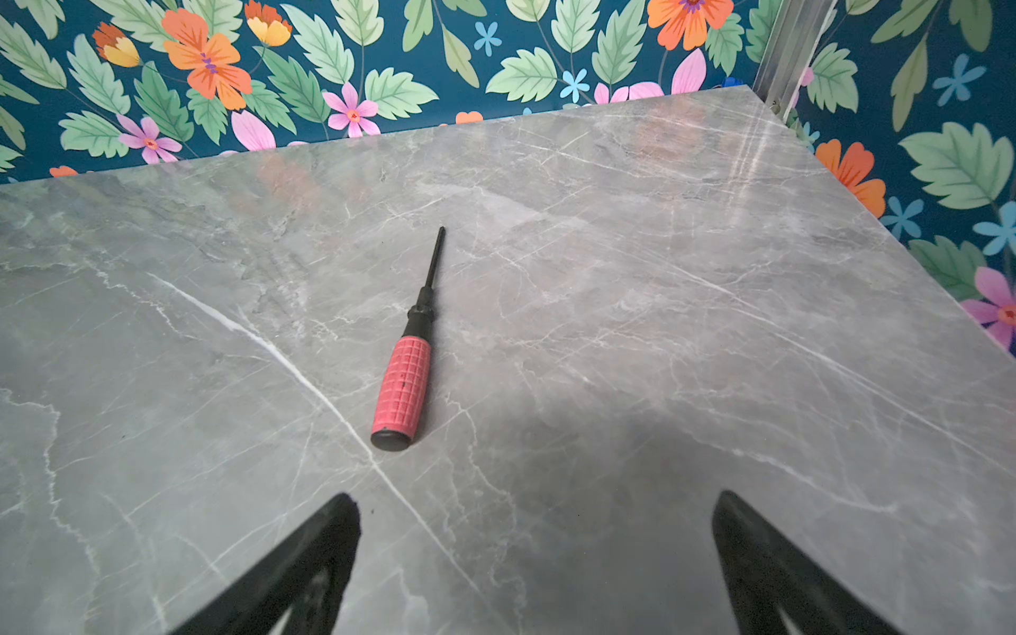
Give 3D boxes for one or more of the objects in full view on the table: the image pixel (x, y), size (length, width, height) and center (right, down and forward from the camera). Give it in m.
1. red screwdriver: [400, 403], [0.113, 0.020, 0.021], [-0.049, 0.014, 0.207] m

